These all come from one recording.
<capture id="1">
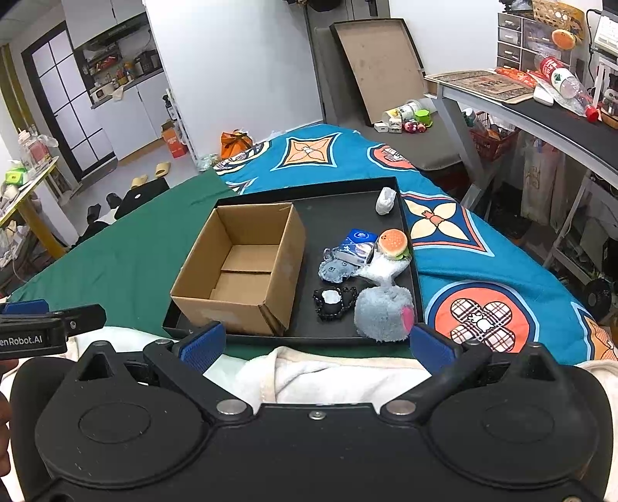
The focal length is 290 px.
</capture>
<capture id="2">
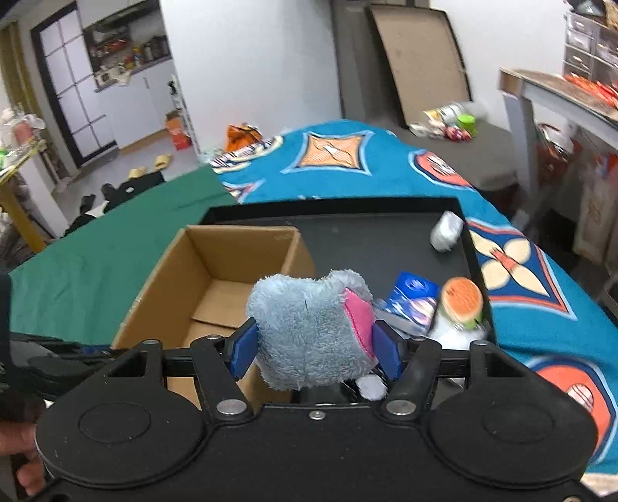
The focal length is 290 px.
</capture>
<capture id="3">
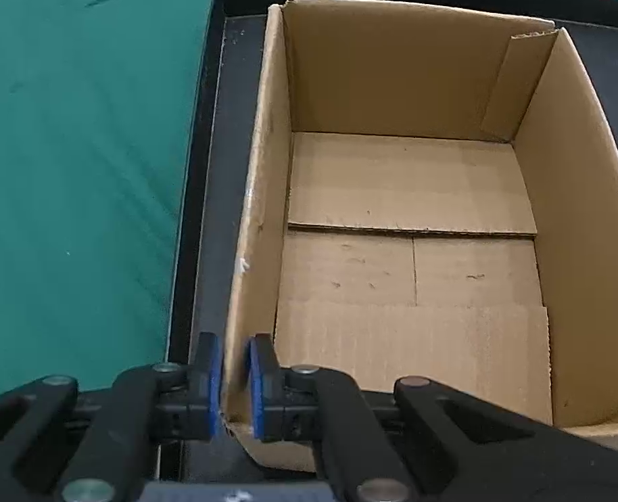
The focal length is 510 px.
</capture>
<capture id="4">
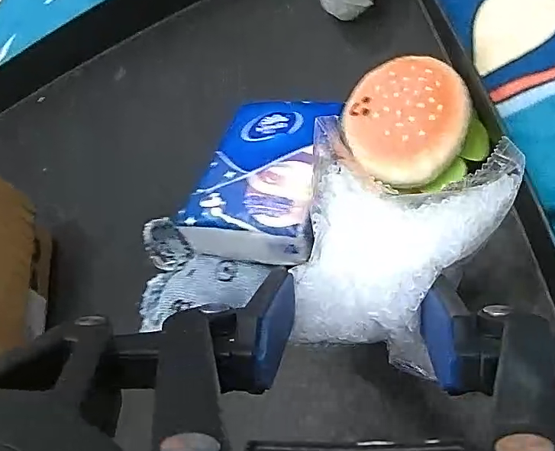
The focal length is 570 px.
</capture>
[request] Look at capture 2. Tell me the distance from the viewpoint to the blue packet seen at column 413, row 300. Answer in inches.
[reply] 11.6 inches
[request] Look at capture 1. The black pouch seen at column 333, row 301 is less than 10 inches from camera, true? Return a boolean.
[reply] False
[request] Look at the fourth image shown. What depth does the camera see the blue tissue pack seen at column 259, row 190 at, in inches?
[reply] 8.2 inches
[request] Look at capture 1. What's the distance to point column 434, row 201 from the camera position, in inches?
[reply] 21.5 inches
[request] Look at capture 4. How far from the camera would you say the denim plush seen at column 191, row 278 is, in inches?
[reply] 8.6 inches
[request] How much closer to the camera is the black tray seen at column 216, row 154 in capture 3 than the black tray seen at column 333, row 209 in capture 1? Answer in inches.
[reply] 11.2 inches
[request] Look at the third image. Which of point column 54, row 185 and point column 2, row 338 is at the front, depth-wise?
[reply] Point column 2, row 338
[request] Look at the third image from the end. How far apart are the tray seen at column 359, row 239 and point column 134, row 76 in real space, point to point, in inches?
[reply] 105.4 inches
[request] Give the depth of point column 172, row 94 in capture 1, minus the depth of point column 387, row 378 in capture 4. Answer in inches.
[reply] 45.9 inches
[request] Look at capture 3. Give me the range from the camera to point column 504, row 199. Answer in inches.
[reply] 10.5 inches
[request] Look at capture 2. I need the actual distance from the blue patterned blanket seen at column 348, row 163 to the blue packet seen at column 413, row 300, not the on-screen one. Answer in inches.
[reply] 14.5 inches
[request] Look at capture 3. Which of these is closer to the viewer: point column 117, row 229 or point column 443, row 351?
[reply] Point column 443, row 351
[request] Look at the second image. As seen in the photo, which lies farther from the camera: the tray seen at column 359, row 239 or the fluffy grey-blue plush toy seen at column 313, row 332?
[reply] The tray
